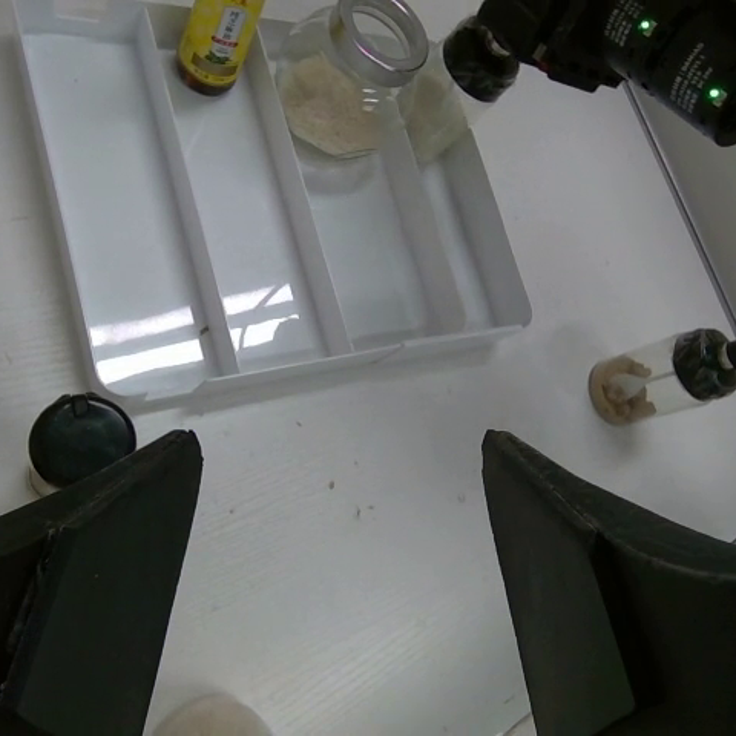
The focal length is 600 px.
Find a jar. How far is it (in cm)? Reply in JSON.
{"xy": [353, 52], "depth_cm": 37.8}
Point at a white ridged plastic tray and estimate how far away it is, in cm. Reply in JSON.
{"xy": [233, 264], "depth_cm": 40.8}
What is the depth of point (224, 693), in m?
0.335
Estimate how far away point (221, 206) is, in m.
0.416
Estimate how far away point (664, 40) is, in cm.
30.1
